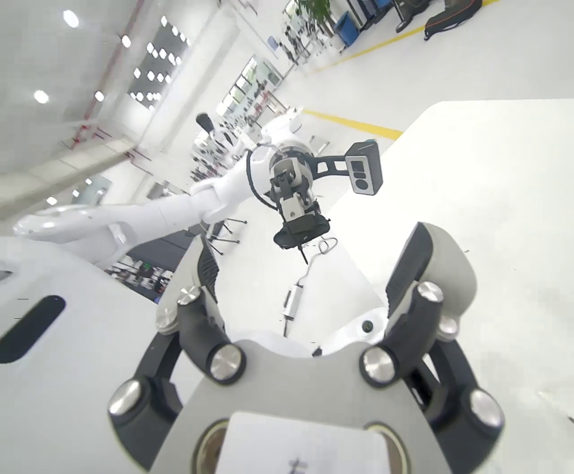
Input: Using depth, how far is the point at (112, 318) from the point at (463, 54)?
Output: I get 9.0 feet.
Input: How far is the point at (350, 70) from me, looking through this camera?
Output: The camera is 12.4 feet from the point at (350, 70).
Input: What's the depth to the point at (458, 125)?
Output: 2.0 feet from the camera.
Input: For the point at (463, 54) and the point at (112, 318), whose distance to the camera is larger?
Output: That's the point at (463, 54).
